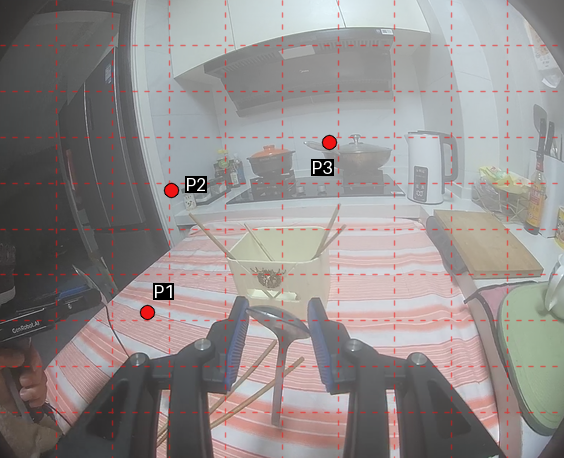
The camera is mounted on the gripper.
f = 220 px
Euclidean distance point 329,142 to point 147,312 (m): 1.19
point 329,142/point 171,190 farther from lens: point 329,142
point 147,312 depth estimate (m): 0.43
